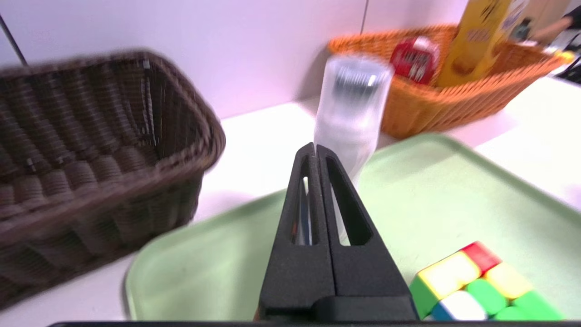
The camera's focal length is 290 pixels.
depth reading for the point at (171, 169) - 7 inches.
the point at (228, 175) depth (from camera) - 12 inches.
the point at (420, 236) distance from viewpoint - 10 inches.
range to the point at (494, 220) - 11 inches.
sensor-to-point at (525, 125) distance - 17 inches.
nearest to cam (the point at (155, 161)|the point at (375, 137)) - The point at (375, 137).
